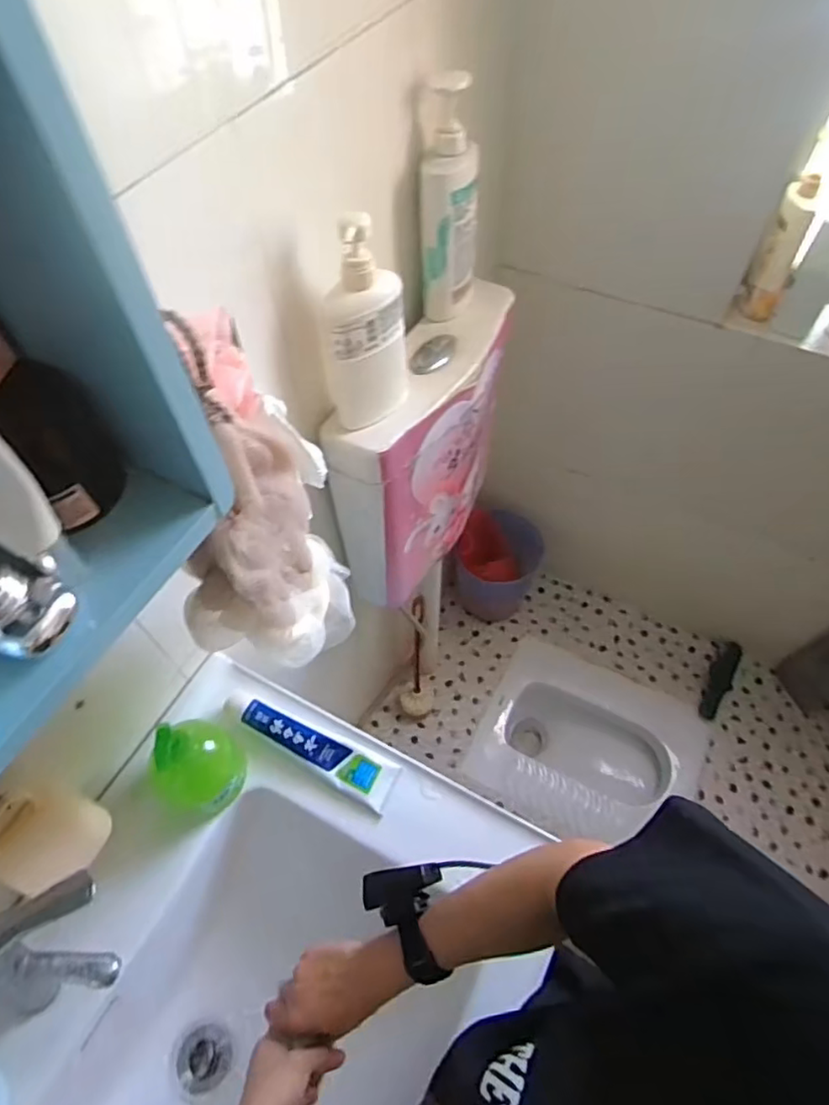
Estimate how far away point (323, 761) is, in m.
0.68
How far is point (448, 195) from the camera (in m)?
0.74
